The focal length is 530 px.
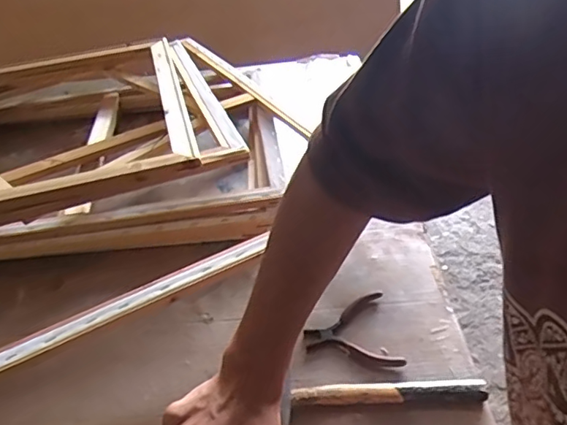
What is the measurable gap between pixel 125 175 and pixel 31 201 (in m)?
0.12

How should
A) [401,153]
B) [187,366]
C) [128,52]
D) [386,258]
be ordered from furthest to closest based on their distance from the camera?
[128,52] > [386,258] > [187,366] > [401,153]

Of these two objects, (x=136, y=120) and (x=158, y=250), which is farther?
(x=136, y=120)

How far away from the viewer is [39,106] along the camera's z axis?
1.08 meters

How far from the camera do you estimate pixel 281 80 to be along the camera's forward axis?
114.7cm

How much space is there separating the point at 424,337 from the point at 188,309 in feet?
0.91

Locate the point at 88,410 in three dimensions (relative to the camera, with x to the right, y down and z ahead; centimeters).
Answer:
(-20.2, 20.5, 54.9)

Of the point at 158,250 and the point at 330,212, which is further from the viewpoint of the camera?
the point at 158,250

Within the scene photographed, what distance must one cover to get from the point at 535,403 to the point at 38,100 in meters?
1.05

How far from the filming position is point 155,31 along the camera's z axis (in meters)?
2.42

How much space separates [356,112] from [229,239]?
0.41m

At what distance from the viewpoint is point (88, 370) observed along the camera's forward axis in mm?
582

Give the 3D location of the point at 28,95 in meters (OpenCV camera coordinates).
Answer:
(-0.513, -0.236, 1.068)

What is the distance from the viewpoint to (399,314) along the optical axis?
0.62 m

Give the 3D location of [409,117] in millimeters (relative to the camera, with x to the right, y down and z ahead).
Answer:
(84, -63, 355)

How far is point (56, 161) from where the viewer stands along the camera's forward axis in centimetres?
82.6

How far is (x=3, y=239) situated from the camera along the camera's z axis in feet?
2.41

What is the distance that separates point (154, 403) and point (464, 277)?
1396 mm

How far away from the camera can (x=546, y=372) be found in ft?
1.06

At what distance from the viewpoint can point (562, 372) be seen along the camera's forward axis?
0.963 ft

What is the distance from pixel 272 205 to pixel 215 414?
1.264 ft

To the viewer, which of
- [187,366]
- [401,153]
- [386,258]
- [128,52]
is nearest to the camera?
[401,153]

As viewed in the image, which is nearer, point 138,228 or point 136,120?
point 138,228
